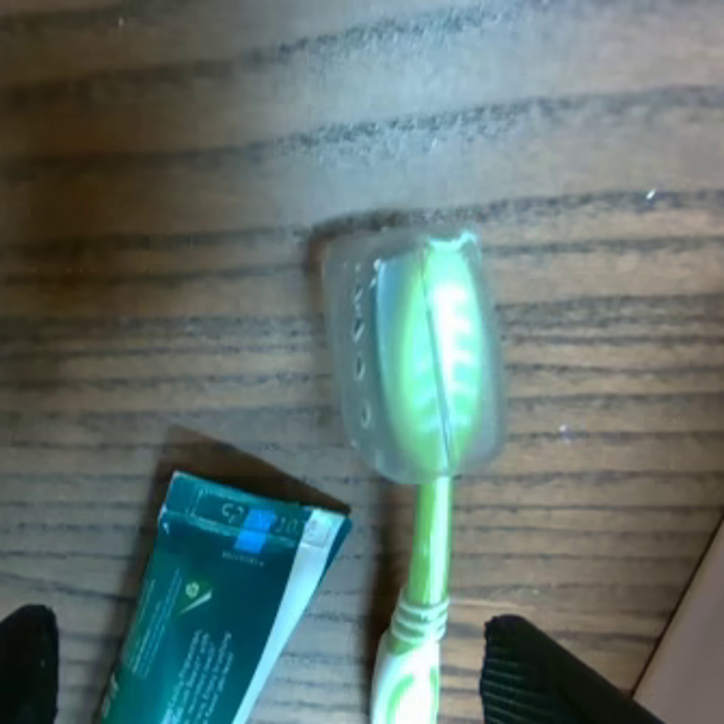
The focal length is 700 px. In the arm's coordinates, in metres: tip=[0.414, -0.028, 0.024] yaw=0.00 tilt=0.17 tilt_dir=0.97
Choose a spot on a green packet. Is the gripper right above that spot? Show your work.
Green packet: at (247, 547)
Spot straight below the gripper: (258, 548)
Gap right in the picture ≈ -0.002 m
Gap up in the picture ≈ 0.000 m
Picture right, in the arm's axes = (cos(yaw), sin(yaw)) = (cos(0.00), sin(0.00)) = (1.000, 0.000)
Picture up, in the arm's axes = (-sin(yaw), cos(yaw)) = (0.000, 1.000)
Move = gap right × picture right + gap up × picture up = -0.002 × (1.000, 0.000) + 0.000 × (0.000, 1.000) = (-0.002, 0.000) m
New position = tip + move = (0.414, -0.028) + (-0.002, 0.000) = (0.412, -0.028) m
Distance to move = √((-0.002)² + 0.000²) = 0.002 m
Lined up (within 0.02 m)? 0.002 < 0.02, so yes
